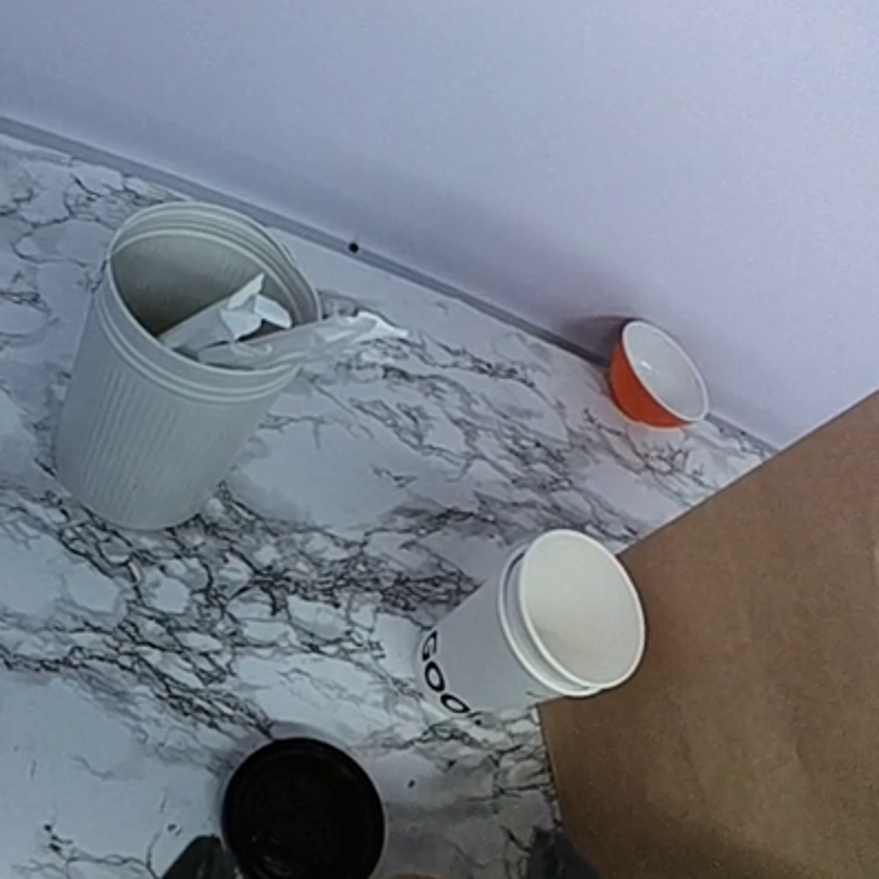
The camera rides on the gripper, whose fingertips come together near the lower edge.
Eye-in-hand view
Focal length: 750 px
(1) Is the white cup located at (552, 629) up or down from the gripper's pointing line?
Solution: You'd move down.
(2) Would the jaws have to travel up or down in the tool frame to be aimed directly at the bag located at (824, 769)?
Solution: Go down.
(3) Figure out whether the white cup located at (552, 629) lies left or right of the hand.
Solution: Right, as far as I can tell.
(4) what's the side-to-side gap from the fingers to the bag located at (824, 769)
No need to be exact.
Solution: About 22cm right, I think.
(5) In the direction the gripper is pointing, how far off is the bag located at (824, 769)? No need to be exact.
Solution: That'd be 15cm.
